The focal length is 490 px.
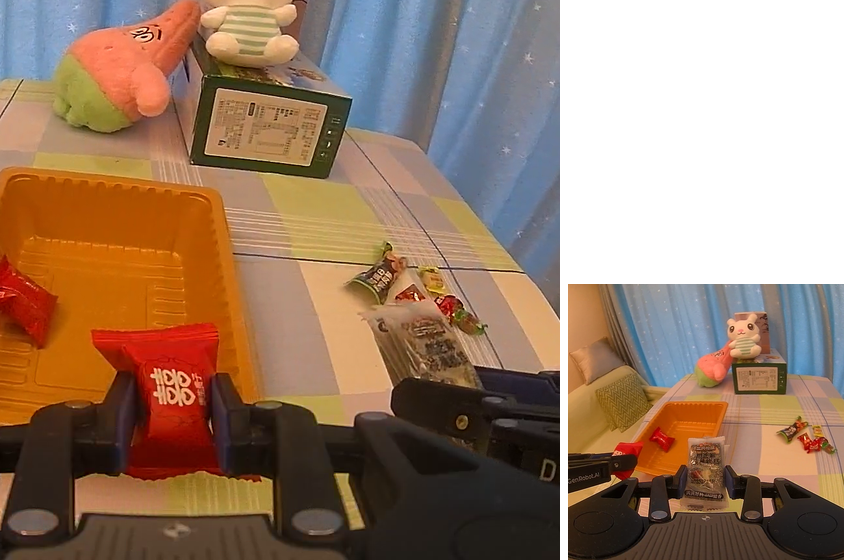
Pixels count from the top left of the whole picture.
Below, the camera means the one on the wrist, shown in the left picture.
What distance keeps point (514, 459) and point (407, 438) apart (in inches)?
2.46

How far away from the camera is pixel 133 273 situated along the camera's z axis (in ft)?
1.452

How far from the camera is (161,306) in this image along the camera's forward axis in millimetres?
423

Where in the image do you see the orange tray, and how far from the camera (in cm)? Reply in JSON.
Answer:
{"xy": [85, 193], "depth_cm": 42.7}

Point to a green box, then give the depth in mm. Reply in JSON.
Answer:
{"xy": [270, 131], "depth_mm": 617}

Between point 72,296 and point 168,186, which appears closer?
point 72,296

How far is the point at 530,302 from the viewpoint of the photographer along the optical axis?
0.621m

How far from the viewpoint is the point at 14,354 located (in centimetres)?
33.2

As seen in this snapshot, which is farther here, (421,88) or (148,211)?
(421,88)

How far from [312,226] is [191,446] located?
47.7 cm

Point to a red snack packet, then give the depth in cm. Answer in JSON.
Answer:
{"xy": [166, 388], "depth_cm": 14.0}

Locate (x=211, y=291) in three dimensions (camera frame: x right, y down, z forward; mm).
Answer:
(-57, 9, 396)

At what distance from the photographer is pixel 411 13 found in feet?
2.712

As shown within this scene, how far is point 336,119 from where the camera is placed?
0.632 m

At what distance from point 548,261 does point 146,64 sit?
1.140 metres

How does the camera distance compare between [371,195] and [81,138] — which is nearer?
[81,138]

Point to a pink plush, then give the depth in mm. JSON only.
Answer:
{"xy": [130, 66], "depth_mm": 572}

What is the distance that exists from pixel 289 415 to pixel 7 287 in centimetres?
30.3

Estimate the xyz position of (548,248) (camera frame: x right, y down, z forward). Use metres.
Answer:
(0.741, -0.079, 1.179)

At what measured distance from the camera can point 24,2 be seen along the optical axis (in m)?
0.775

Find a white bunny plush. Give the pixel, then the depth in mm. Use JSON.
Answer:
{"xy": [248, 11], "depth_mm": 541}

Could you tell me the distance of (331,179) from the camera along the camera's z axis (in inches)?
27.42
